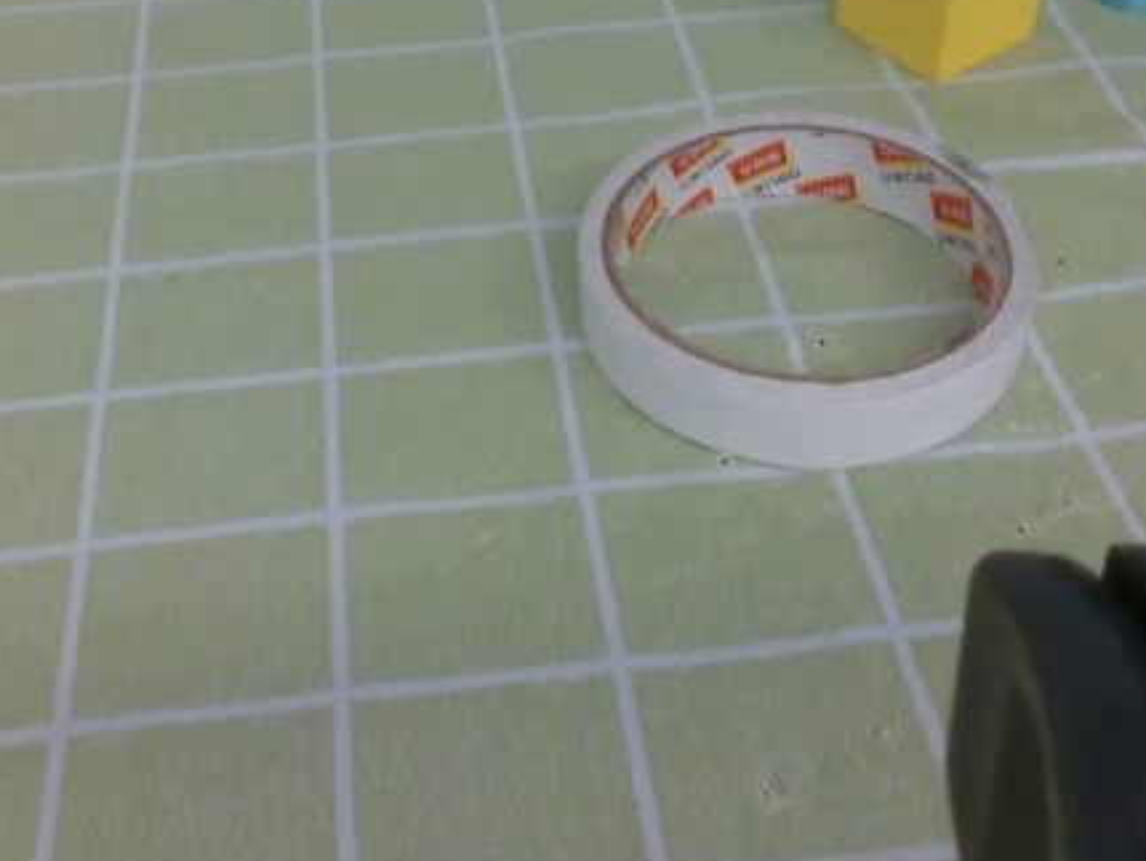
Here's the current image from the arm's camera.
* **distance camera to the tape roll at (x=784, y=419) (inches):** 12.3
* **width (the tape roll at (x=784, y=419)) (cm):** 9.0
